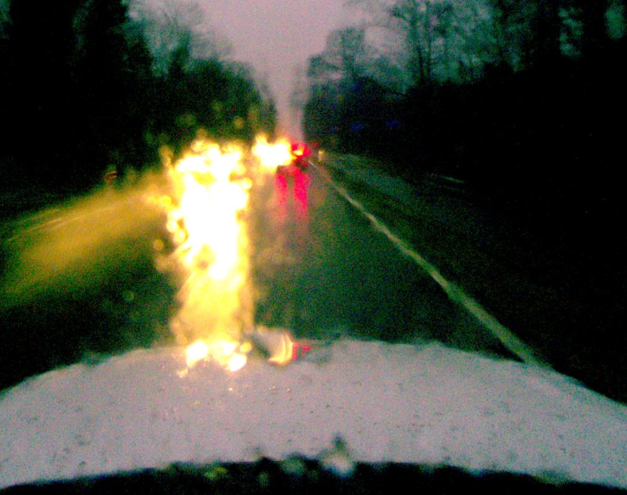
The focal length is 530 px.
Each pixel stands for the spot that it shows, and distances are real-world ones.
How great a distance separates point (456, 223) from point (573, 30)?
32.4ft

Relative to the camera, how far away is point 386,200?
1517 cm

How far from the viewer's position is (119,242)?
8.29m

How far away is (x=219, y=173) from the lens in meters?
24.5

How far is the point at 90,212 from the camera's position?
13.0m

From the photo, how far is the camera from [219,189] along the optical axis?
971 inches

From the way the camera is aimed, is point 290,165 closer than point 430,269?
No

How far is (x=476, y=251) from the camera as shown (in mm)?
7963

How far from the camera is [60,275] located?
651cm

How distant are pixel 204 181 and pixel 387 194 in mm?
11370

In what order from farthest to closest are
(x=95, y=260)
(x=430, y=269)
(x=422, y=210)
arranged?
1. (x=422, y=210)
2. (x=95, y=260)
3. (x=430, y=269)

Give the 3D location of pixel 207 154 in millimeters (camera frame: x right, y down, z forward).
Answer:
(-5005, -4305, 24313)

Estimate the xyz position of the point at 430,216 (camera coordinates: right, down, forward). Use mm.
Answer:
(2502, -695, 11489)

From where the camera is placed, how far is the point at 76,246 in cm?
715

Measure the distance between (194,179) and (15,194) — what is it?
19069mm

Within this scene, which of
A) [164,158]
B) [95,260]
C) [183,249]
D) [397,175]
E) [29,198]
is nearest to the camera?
[29,198]

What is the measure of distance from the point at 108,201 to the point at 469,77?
16.8 metres

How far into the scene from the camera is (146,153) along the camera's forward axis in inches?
1448

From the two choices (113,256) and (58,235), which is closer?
(58,235)

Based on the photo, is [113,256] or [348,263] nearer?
[348,263]

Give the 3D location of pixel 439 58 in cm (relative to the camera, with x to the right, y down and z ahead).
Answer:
(894, -1301, 3573)

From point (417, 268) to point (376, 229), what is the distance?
10.7 ft

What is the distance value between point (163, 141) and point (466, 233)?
138 ft
